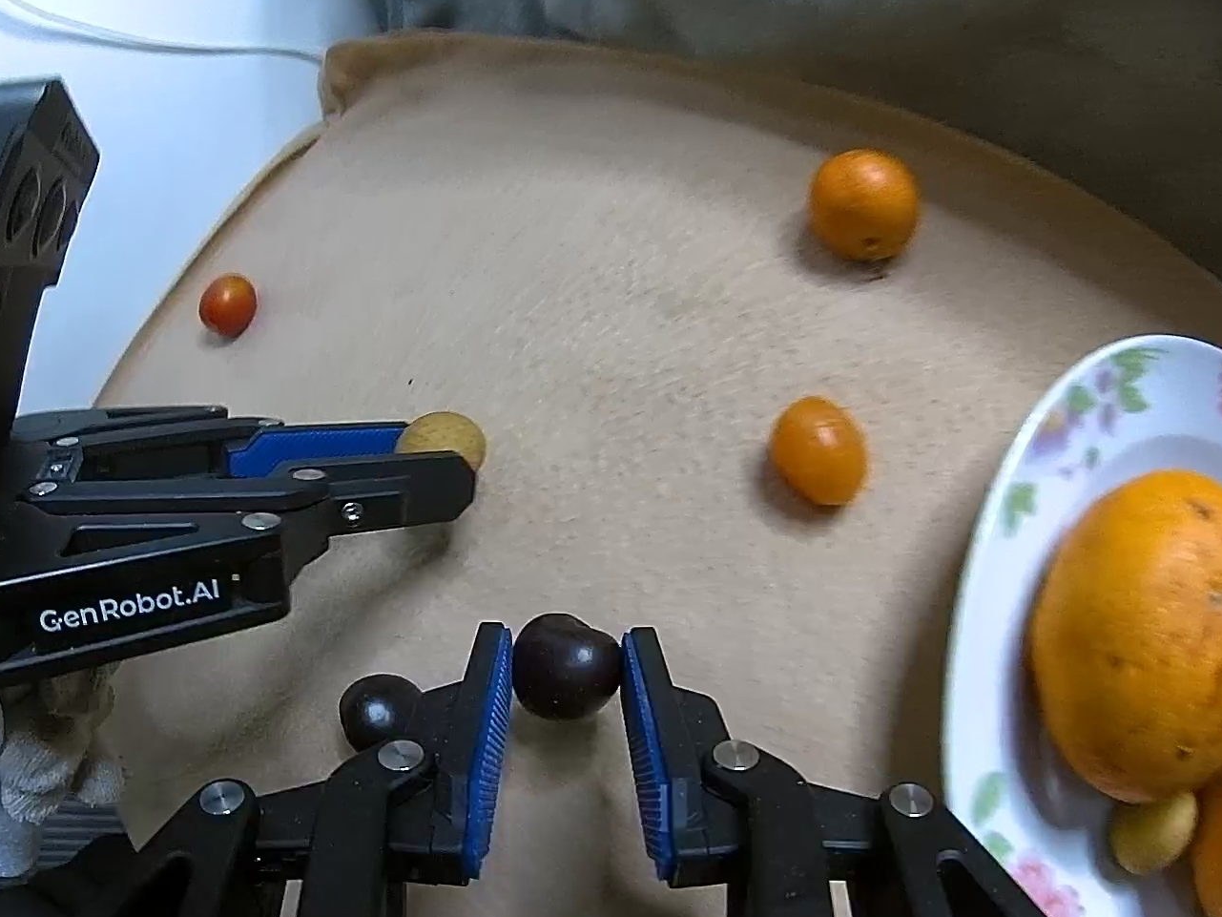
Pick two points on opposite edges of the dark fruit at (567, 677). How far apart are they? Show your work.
True size ≈ 2.2 cm
Opposite edges: (567, 614), (567, 719)
Size in pixels = 719 − 614 = 105 px
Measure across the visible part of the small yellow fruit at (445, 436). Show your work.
True size ≈ 2.4 cm
Opposite edges: (406, 427), (487, 447)
Size in pixels = √((487 − 406)² + (447 − 427)²) = 83 px
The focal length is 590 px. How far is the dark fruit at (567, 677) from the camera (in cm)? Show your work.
Distance from the camera = focal length × true size ÷ size in pixels = 590 × 2.2 ÷ 105 = 12.4 cm
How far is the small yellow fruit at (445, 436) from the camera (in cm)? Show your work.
Distance from the camera = focal length × true size ÷ size in pixels = 590 × 2.4 ÷ 83 = 17.1 cm
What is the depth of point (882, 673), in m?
0.126
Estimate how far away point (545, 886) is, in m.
0.136
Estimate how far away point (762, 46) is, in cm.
16.2
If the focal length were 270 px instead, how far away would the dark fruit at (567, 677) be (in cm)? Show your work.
Distance from the camera = focal length × true size ÷ size in pixels = 270 × 2.2 ÷ 105 = 5.7 cm
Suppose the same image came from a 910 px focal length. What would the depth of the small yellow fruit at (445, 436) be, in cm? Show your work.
Distance from the camera = focal length × true size ÷ size in pixels = 910 × 2.4 ÷ 83 = 26.3 cm
